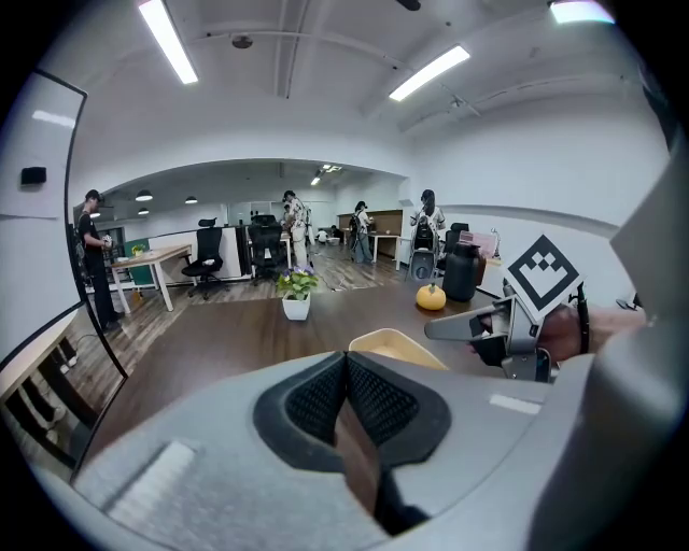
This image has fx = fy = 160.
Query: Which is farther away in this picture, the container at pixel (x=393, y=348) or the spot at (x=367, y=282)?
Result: spot at (x=367, y=282)
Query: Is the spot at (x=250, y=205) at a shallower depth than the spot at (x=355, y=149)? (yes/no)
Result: no
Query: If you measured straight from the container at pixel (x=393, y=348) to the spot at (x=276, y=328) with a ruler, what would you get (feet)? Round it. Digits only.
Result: 1
